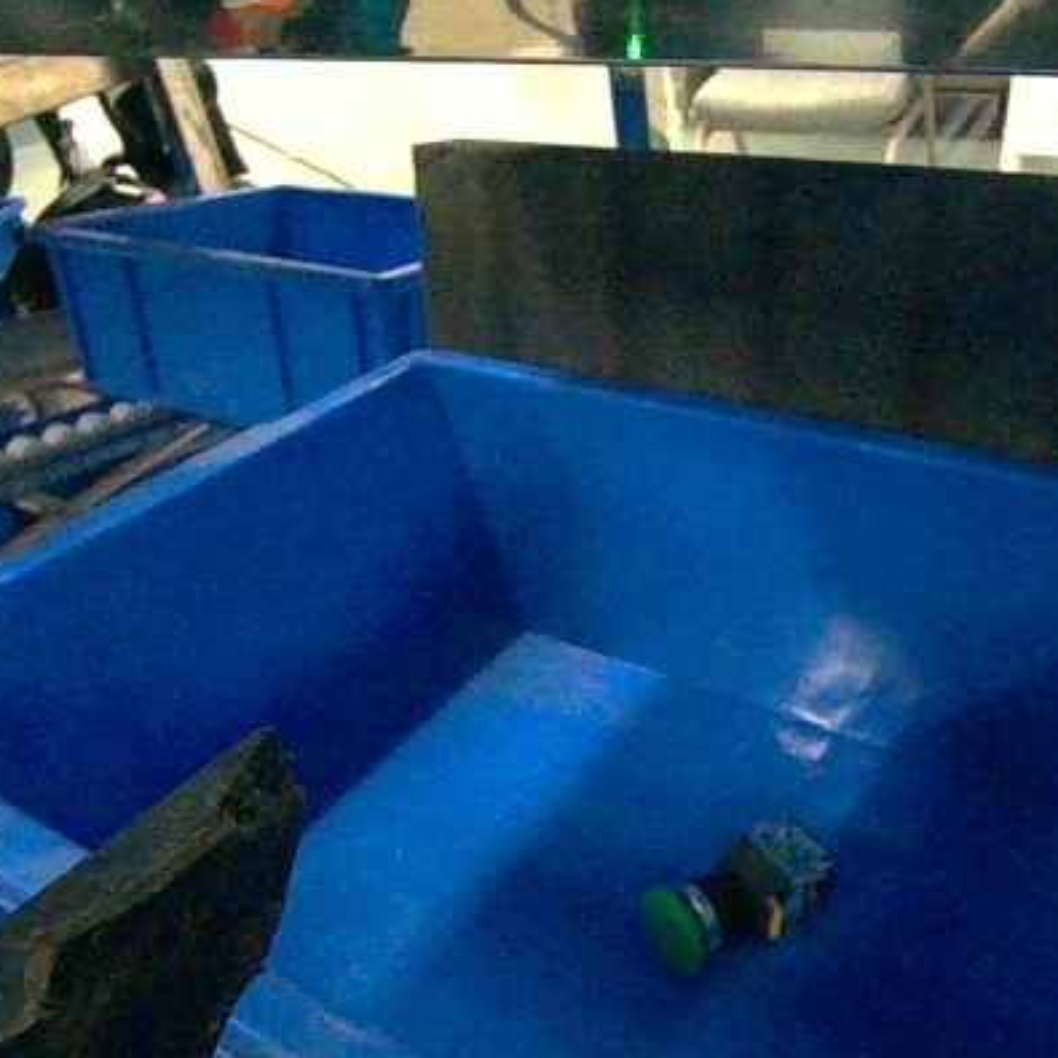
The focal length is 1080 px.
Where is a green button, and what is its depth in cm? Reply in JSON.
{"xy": [729, 887], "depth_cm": 43.5}
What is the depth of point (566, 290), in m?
0.537
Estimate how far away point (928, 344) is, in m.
0.450
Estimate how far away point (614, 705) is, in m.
0.572
